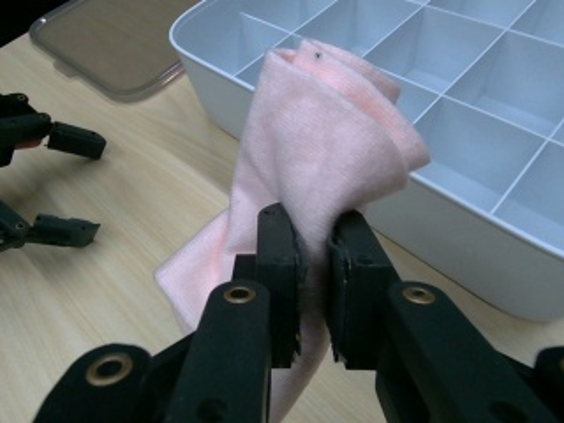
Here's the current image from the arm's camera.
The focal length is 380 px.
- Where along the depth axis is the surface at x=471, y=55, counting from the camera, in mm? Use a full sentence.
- The z-distance from the camera to the surface at x=471, y=55 is 285 mm.
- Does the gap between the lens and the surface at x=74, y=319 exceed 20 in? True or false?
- false
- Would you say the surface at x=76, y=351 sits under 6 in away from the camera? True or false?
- false
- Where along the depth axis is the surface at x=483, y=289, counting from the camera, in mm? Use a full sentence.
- The surface at x=483, y=289 is at a depth of 202 mm.
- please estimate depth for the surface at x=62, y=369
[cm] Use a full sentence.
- In this image, the depth of the surface at x=62, y=369 is roughly 22.7 cm.
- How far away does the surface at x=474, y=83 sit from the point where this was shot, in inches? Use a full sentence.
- The range from the camera to the surface at x=474, y=83 is 10.5 in.
